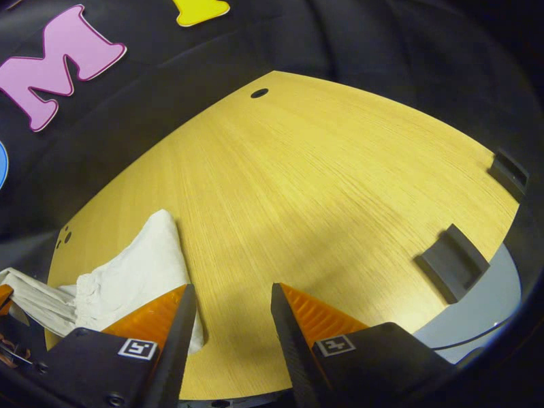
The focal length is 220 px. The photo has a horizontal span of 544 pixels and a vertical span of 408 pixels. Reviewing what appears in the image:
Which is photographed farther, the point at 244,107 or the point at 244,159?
the point at 244,107

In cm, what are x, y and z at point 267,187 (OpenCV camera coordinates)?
(-0.6, -2.7, 31.7)

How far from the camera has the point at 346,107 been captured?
0.361 m

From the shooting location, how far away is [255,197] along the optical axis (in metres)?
0.314

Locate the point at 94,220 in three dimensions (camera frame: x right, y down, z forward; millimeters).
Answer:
(-540, 66, 509)

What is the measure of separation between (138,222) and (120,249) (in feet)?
0.263

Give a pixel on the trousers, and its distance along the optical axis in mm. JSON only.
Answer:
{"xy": [133, 274], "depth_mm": 258}

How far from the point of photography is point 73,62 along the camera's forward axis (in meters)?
0.250

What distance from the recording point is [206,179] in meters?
0.393

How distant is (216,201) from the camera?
0.344 m

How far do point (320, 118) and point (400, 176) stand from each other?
0.204 m

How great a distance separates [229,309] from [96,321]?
0.789ft

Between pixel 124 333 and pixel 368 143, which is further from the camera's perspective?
pixel 368 143

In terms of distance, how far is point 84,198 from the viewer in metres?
0.561

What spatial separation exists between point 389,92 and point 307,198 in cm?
59.7

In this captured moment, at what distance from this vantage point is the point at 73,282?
37.2 cm

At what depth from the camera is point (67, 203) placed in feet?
1.704

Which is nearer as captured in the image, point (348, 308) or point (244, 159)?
point (348, 308)
